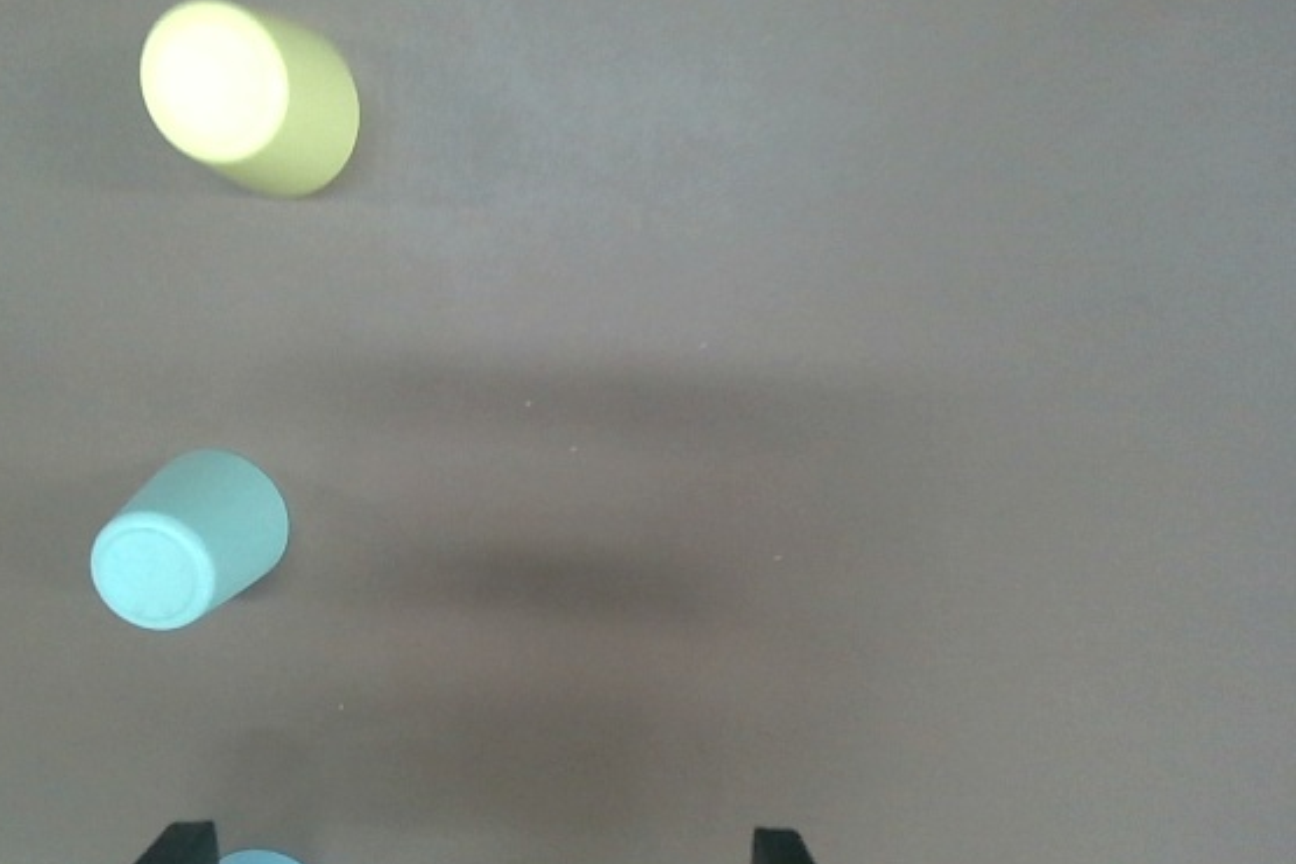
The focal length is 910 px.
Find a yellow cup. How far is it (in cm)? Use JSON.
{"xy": [251, 94], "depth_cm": 33.9}
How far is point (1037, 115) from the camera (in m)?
0.412
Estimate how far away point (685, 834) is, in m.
0.531
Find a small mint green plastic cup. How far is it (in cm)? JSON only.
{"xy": [204, 528], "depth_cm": 40.3}
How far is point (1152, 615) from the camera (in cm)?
48.5
